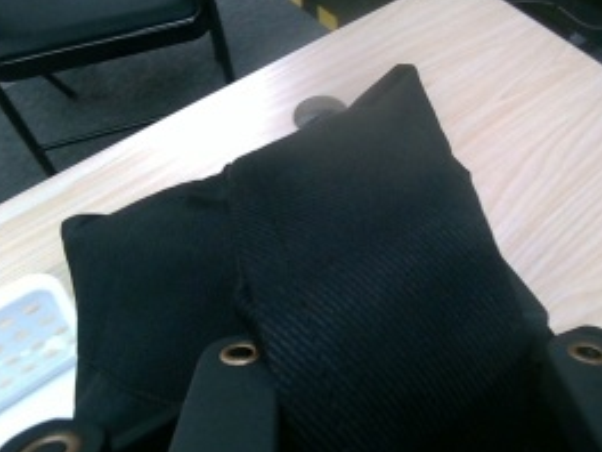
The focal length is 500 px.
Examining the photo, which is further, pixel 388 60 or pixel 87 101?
pixel 87 101

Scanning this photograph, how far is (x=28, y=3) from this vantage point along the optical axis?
0.961 metres

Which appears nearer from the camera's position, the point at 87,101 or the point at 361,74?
the point at 361,74

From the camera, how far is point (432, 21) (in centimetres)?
49.8

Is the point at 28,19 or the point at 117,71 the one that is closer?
the point at 28,19

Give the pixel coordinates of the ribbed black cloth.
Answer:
(370,252)

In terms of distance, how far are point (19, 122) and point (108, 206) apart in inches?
29.80

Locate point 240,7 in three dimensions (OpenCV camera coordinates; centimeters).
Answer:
(-18.9, -69.4, 161.9)

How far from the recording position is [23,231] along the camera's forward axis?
39.7cm

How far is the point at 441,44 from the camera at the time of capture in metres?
0.480

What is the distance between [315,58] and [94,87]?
45.32 inches

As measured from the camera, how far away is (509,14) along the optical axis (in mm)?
496

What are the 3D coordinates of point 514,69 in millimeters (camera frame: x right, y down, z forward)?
(201, -147, 455)

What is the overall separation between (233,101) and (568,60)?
1.048 ft

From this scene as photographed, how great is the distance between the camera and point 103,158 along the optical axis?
0.430 m

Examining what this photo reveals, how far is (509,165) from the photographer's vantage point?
1.308ft

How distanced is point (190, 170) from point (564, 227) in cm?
30.1

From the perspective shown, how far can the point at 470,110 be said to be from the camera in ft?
1.420
